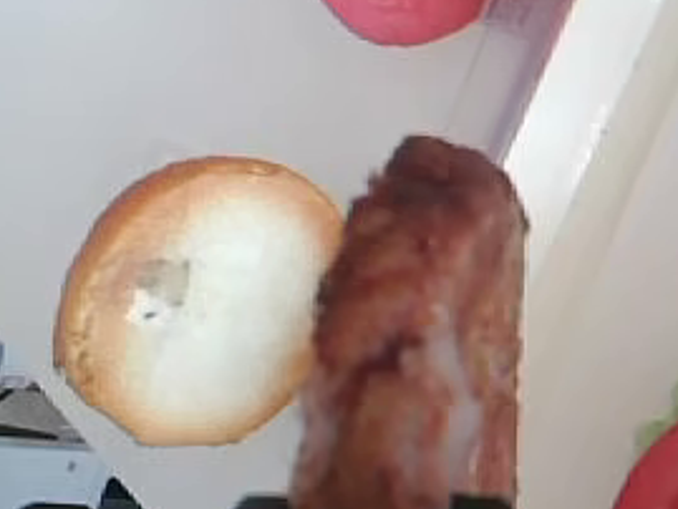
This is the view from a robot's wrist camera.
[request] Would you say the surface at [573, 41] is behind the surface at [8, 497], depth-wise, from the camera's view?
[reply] no
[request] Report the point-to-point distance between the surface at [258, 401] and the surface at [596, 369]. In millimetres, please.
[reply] ~116 mm
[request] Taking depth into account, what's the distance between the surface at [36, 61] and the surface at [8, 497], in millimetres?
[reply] I get 560 mm.
